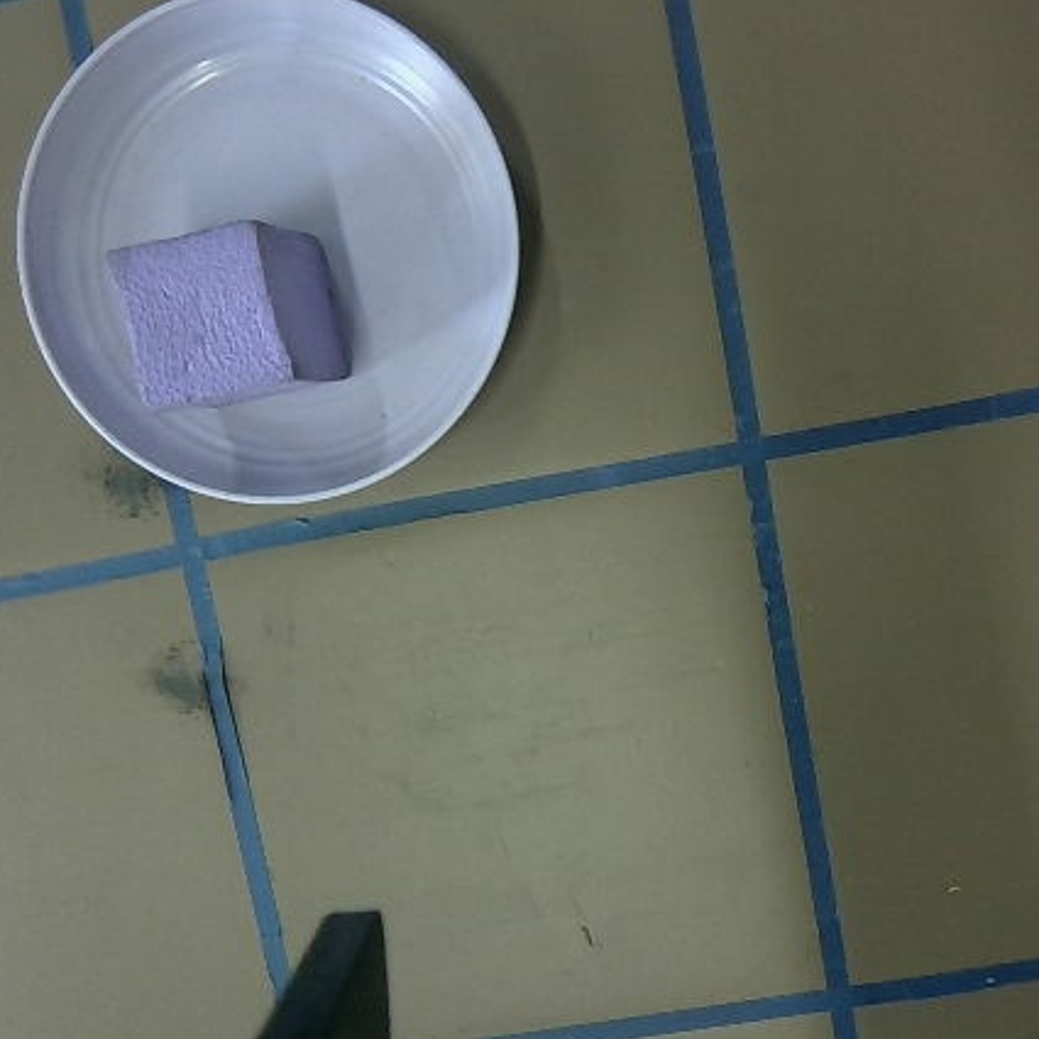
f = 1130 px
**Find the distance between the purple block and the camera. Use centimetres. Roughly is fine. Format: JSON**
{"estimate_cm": 40}

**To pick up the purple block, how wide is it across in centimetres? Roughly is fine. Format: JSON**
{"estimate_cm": 8}

